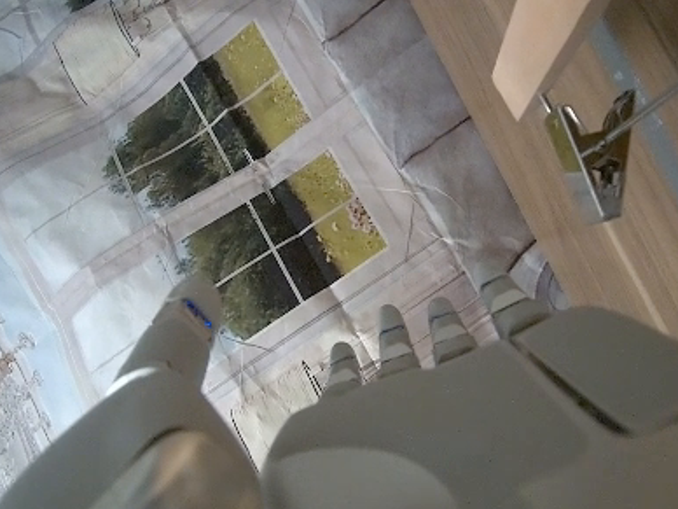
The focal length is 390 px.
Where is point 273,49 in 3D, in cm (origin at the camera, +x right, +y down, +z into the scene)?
(-8.9, -25.5, 54.4)

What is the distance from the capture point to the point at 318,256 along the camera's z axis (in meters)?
0.497

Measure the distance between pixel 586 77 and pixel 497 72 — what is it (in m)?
0.107

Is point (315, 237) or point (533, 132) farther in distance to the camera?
point (315, 237)

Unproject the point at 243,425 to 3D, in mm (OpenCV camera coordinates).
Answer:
(-116, 193, 468)

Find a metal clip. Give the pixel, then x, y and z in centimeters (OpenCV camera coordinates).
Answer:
(594, 140), at (10.4, -4.2, 16.0)

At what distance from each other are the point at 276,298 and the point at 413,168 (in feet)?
0.755

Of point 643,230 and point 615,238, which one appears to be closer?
point 643,230

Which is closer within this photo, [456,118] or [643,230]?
[643,230]

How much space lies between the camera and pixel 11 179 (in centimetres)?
55.2

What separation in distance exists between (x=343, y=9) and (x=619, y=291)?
1.478 feet

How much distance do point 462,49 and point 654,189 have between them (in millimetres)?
254

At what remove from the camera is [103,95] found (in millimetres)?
581

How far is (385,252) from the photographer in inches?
19.30

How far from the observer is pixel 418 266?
487 mm

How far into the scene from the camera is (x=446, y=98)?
509 mm

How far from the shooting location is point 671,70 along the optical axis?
20.2 cm

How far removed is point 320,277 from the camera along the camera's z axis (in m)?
0.490
